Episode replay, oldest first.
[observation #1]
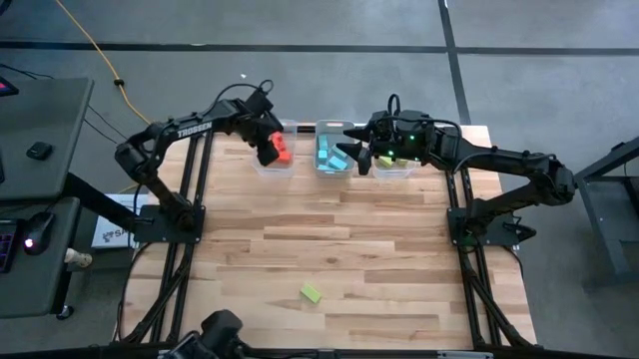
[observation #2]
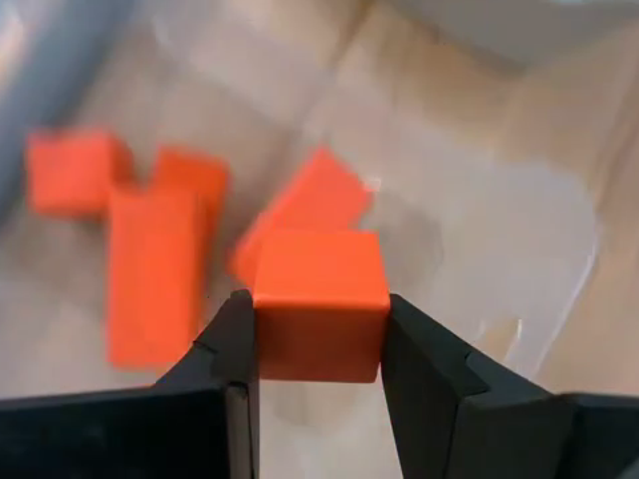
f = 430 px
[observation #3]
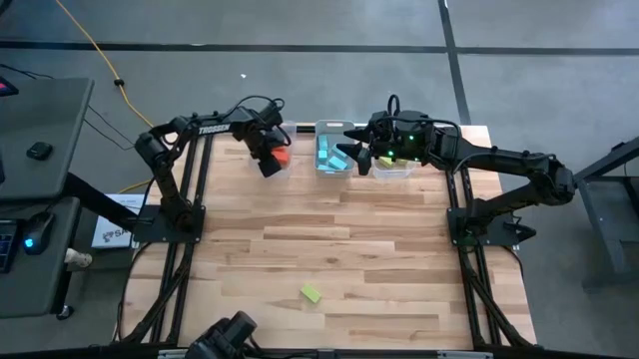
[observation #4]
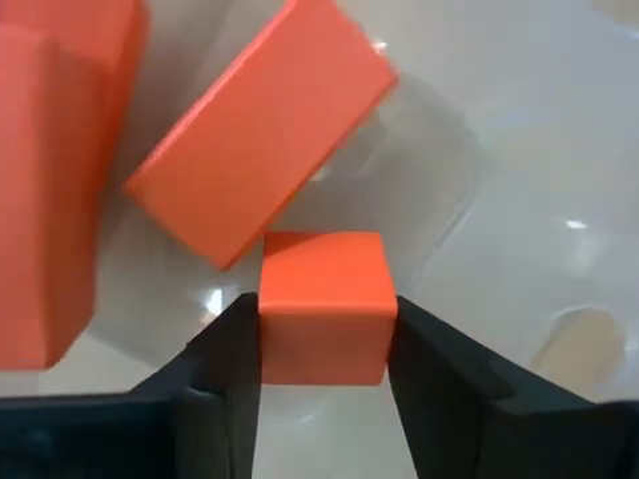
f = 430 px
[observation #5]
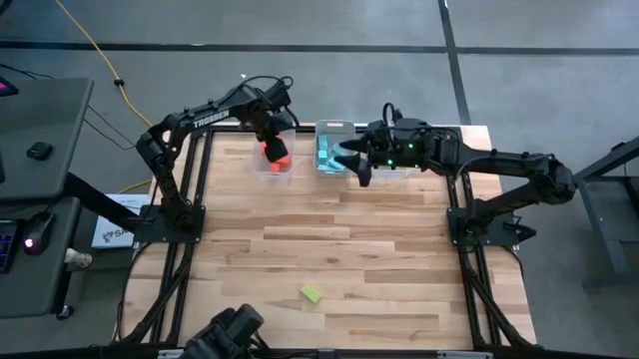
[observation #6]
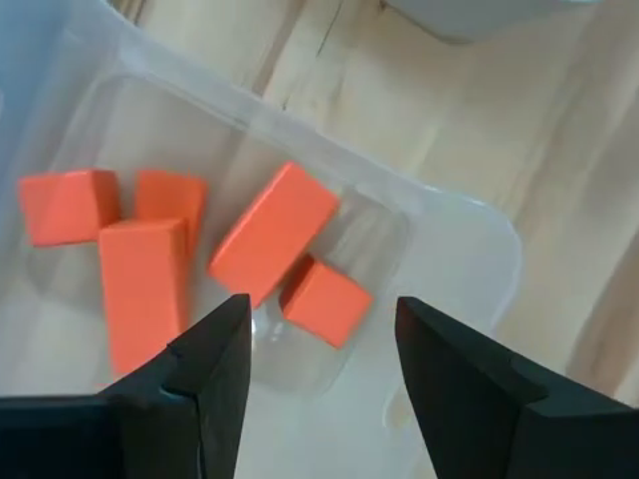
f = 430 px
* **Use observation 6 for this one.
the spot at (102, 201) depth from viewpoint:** 18.2 cm.
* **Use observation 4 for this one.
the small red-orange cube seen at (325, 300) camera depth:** 9.1 cm.
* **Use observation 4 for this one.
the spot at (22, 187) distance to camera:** 7.4 cm.
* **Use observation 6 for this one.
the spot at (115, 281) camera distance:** 17.2 cm.
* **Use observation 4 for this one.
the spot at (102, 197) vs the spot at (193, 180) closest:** The spot at (193, 180).
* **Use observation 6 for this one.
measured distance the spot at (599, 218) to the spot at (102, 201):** 25.9 cm.
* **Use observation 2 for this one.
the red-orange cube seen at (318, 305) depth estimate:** 9.3 cm.
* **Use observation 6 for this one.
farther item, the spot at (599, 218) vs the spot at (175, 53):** The spot at (599, 218).
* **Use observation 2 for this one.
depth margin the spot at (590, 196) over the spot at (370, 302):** 13.3 cm.
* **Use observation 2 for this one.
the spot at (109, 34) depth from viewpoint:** 17.7 cm.
